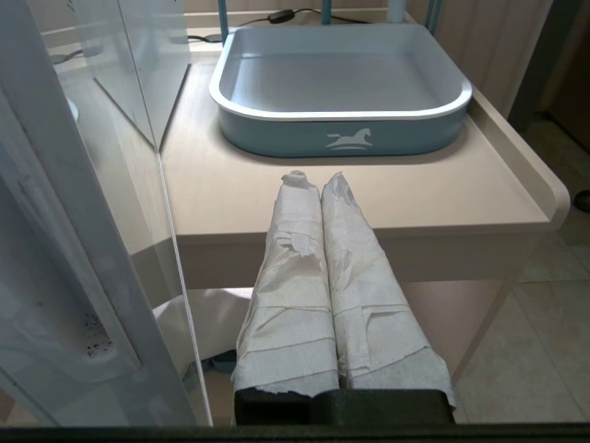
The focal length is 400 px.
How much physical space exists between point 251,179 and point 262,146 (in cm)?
5.4

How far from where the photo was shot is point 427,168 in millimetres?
489

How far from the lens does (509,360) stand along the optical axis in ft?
4.124

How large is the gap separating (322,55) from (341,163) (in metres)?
0.339

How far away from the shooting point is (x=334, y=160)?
1.643ft

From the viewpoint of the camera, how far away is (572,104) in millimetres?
2143

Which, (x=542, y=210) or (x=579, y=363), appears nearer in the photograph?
(x=542, y=210)

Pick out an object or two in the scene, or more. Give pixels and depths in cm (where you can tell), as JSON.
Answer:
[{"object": "open door", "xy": [43, 216]}, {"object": "blue tray", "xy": [341, 92], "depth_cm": 64.2}]

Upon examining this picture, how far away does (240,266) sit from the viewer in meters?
0.447

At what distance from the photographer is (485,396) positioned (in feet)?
3.867

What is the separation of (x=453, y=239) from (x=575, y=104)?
222.5 cm

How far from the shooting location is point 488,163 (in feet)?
1.625

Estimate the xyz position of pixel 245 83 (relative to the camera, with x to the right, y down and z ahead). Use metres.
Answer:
(-0.084, -0.229, 0.665)

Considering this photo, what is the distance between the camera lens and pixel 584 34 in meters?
2.046

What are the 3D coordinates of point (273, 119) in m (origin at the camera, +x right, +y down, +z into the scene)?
(-0.026, -0.121, 0.473)

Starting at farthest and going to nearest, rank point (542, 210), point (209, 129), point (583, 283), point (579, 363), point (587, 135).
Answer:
point (587, 135) > point (583, 283) > point (579, 363) > point (209, 129) > point (542, 210)

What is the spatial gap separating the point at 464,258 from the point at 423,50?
0.412m

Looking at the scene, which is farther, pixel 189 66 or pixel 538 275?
pixel 538 275
